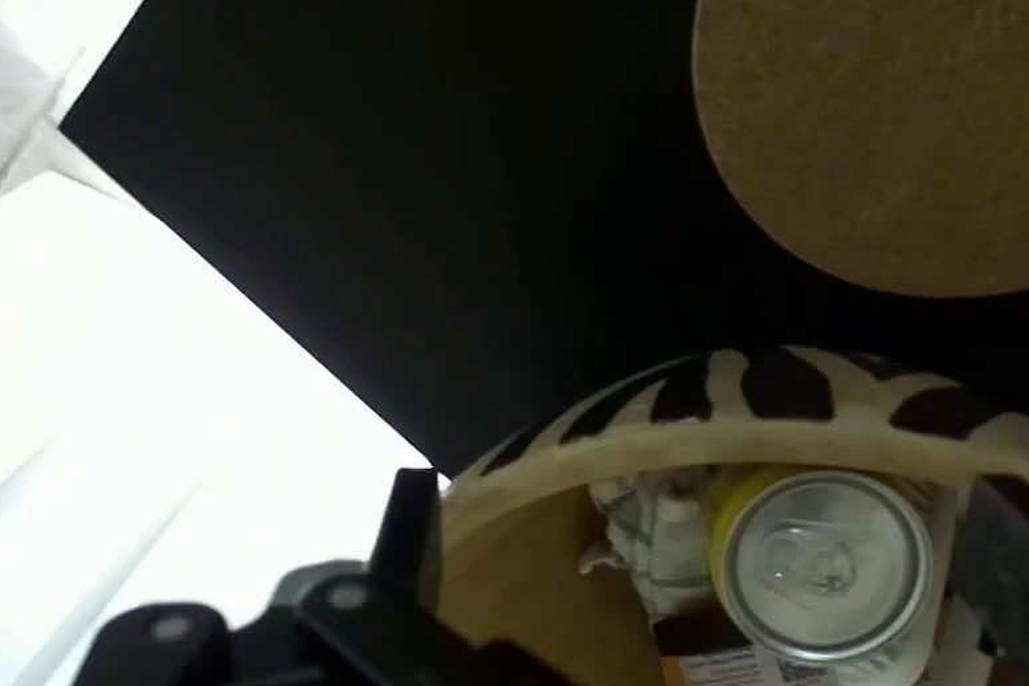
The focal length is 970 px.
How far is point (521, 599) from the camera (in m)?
0.405
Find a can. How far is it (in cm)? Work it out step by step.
Location: (819, 538)
Opposite edges: (710, 561), (929, 573)
Span in the image = √((929 - 710)² + (573 - 561)²) = 219 px
Physical span ≈ 5.7 cm
Distance from the camera = focal length × physical span / span in the image = 970 × 5.7 / 219 = 25.2 cm
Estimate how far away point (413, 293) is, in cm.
42.8
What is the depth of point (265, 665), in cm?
11.2
